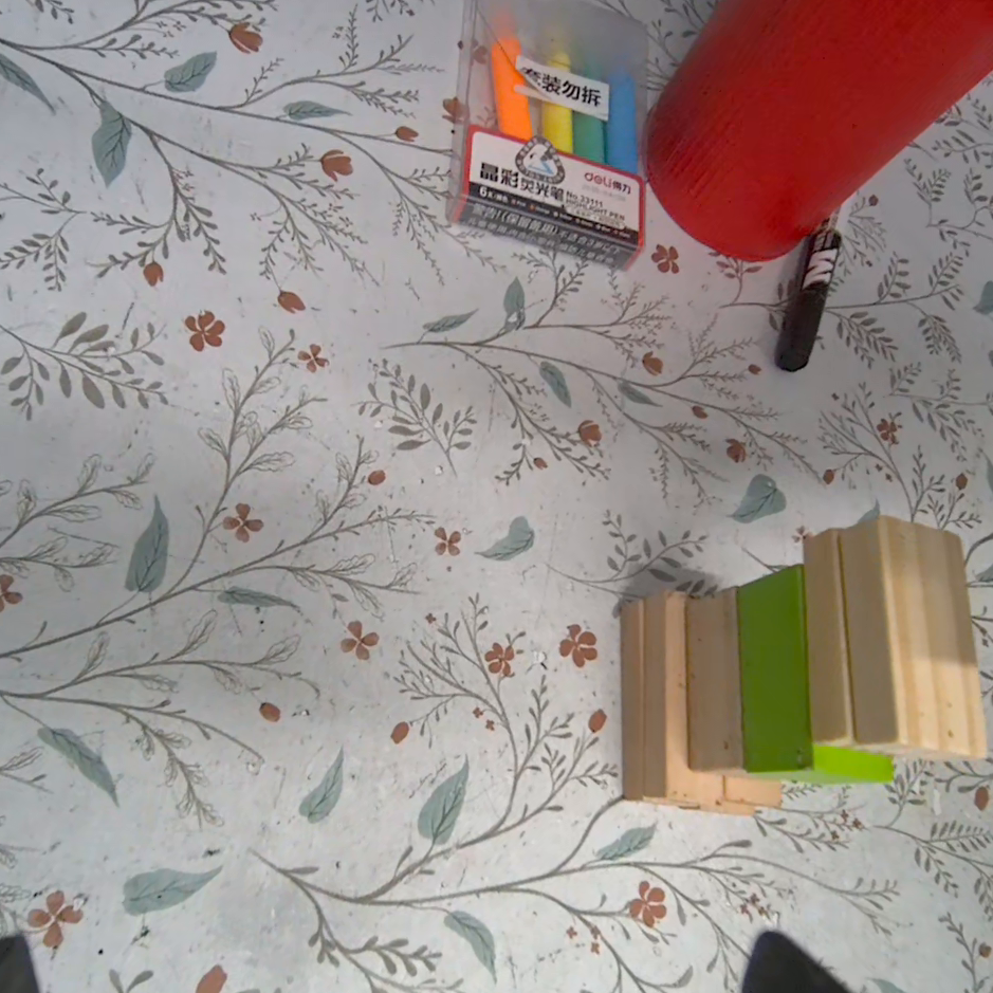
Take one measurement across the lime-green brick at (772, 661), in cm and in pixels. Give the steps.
Actual size: about 5.9 cm
Endpoints: (768, 576), (779, 772)
Apparent size = sqrt((779 - 768)^2 + (772 - 576)^2) = 196 px
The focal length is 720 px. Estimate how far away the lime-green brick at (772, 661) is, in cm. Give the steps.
Distance = focal length * actual size / apparent size = 720 * 5.9 / 196 = 21.7 cm
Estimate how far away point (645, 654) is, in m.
0.288
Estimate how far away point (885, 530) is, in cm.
20.1
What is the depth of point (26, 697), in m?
0.245
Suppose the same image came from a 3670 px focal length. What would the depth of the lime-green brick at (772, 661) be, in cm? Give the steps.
Distance = focal length * actual size / apparent size = 3670 * 5.9 / 196 = 110.5 cm
